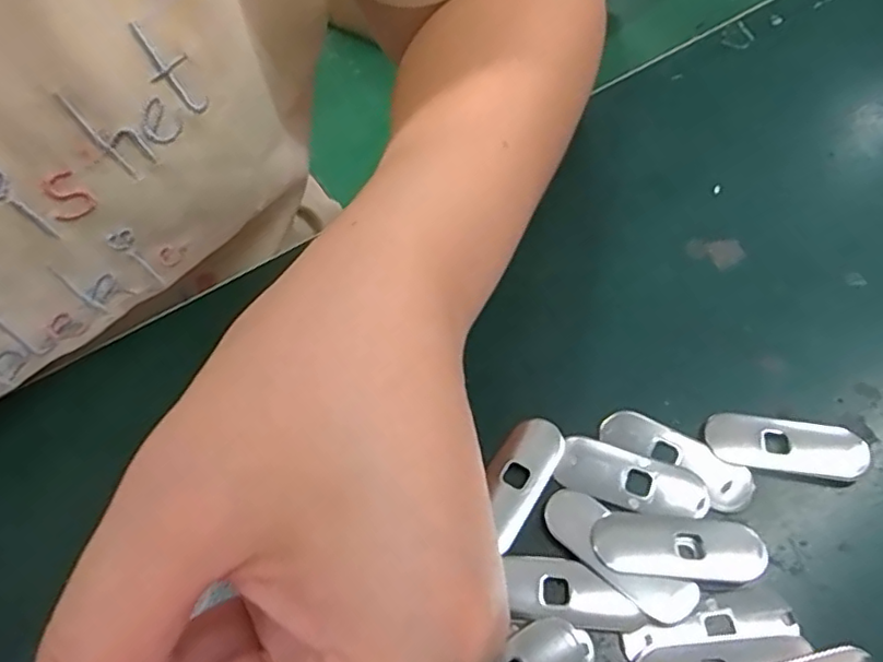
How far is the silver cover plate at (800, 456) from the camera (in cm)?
21.4
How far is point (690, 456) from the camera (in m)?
0.212
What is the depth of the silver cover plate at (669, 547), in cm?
19.8
